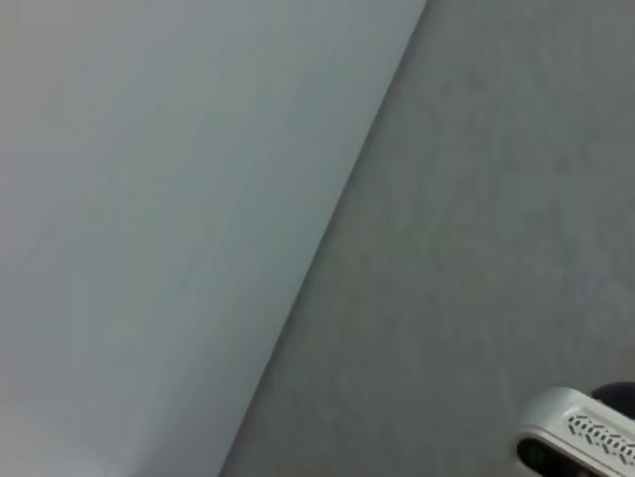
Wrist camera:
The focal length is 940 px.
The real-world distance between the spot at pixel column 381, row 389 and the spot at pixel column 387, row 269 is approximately 14.9 cm.
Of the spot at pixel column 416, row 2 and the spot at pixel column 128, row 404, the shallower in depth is the spot at pixel column 128, row 404.
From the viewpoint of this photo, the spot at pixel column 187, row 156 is 68.7 cm away.
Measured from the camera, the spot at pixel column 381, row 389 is 117.0 cm away.
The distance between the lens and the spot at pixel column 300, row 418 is 120.1 cm.
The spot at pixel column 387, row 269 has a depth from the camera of 115.6 cm.
